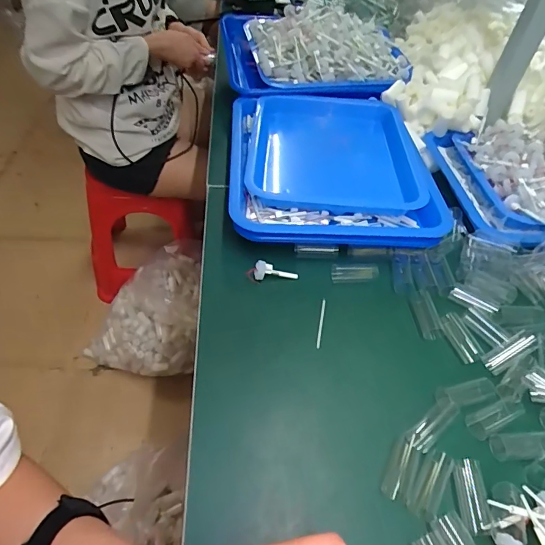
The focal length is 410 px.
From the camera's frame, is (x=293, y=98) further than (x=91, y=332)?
No

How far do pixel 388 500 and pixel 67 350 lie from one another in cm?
113.3

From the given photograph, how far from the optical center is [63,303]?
1349mm

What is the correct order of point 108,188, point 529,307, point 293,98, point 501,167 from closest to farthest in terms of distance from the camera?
point 529,307
point 501,167
point 293,98
point 108,188

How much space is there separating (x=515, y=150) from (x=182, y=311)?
76.9 centimetres

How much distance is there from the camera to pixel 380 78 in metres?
0.714

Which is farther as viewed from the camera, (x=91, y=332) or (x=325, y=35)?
(x=91, y=332)

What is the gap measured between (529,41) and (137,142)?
29.71 inches

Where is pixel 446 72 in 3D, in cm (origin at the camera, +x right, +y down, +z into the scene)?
(29.3, -33.6, 69.3)

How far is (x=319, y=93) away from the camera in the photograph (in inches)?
26.82

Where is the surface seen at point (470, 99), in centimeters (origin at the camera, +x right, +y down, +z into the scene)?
(30.6, -26.7, 63.7)

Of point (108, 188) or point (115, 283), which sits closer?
point (108, 188)

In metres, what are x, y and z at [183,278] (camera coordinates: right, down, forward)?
(-0.239, 0.017, 1.109)

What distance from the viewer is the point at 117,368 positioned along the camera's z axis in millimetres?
1145

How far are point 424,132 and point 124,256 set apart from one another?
1.122 meters

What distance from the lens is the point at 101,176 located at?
0.995 meters

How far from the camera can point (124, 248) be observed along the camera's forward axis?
1.485 meters

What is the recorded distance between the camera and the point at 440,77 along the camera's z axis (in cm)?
68.2

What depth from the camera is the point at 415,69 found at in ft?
2.351

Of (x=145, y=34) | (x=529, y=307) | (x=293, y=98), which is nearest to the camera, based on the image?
(x=529, y=307)

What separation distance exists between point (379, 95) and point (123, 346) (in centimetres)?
84.7

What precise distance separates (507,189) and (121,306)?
0.946 m

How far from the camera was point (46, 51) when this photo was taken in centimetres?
69.7
